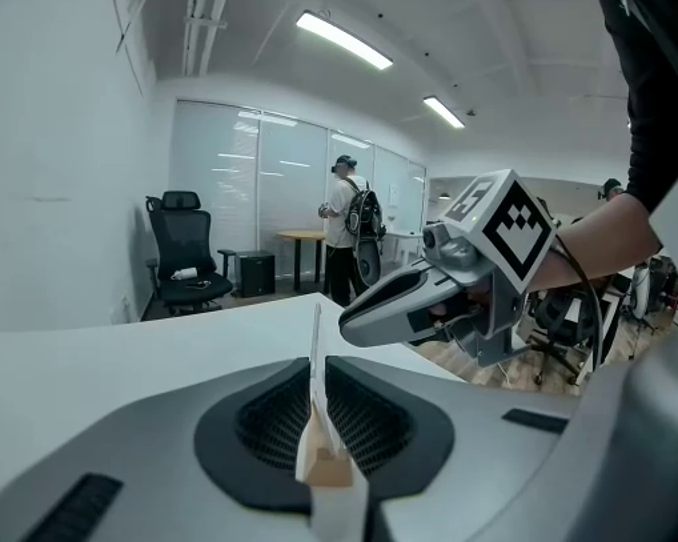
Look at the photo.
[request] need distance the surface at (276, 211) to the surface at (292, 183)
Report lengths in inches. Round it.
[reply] 18 inches
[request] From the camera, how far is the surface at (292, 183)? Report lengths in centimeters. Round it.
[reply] 256 centimeters
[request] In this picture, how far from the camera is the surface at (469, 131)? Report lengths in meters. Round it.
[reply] 3.60 meters
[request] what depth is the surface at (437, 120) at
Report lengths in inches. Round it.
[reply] 143 inches
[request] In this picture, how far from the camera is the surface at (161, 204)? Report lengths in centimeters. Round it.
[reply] 123 centimeters
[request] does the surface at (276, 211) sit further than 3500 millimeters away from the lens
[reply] no
